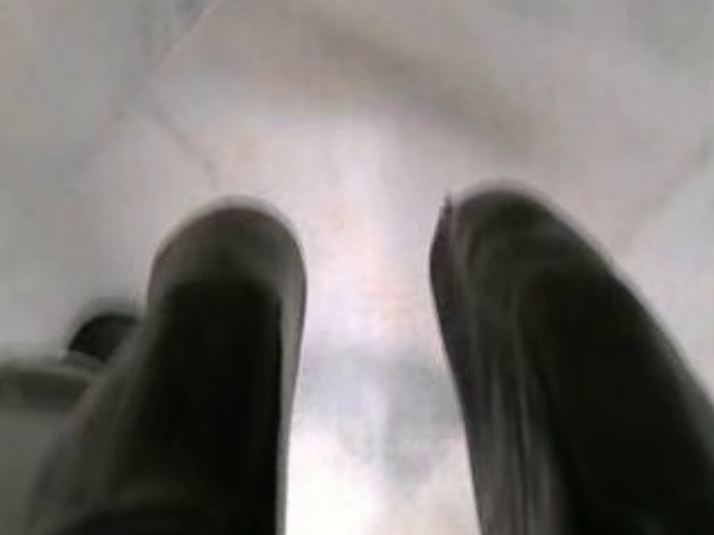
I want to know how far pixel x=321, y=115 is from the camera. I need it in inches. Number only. 25.5
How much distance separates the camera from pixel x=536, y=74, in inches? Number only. 26.0
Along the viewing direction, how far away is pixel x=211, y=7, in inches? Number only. 25.0
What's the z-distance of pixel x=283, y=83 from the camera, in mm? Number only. 643
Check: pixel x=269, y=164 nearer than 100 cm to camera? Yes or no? Yes
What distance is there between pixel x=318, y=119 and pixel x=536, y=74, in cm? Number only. 15.9
